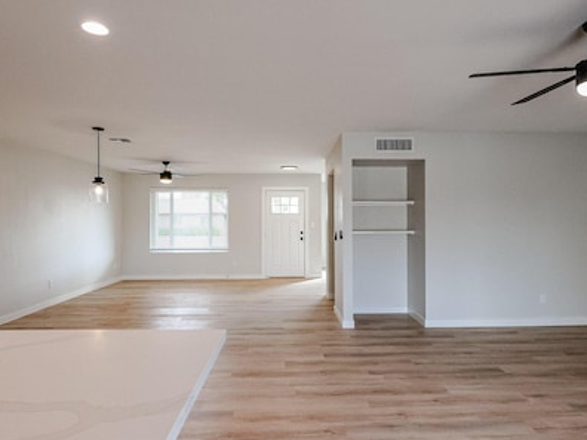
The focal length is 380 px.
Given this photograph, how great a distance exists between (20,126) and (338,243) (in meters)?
3.98

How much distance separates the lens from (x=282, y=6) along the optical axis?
6.16 feet

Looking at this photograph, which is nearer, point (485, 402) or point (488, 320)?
point (485, 402)

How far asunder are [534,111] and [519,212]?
142 cm

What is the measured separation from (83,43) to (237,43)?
92cm

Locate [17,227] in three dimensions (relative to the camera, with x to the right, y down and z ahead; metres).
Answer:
(-3.75, 0.10, 5.24)

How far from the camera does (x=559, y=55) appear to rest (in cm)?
239

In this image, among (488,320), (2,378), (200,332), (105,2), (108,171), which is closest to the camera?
(2,378)

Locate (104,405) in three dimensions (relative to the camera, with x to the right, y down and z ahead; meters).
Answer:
(-0.42, 0.41, 0.86)

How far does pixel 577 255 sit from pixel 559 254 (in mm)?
235

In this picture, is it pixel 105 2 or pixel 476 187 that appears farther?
pixel 476 187

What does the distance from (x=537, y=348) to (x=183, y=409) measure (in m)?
4.15

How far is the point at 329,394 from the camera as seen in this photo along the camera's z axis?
290 centimetres

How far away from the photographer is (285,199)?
852 cm

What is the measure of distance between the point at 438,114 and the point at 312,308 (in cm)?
325

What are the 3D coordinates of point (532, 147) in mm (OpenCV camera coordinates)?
(2992, -908, 4638)

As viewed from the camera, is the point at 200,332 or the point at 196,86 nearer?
the point at 200,332

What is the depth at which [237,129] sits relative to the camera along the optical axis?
4.38 m

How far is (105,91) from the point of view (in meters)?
3.11

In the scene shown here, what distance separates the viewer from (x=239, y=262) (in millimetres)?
8431

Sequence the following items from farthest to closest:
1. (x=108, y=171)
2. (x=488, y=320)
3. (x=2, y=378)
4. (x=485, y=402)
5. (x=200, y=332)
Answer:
(x=108, y=171) → (x=488, y=320) → (x=485, y=402) → (x=200, y=332) → (x=2, y=378)

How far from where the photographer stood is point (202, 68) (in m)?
2.63

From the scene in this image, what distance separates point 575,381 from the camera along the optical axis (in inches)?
121
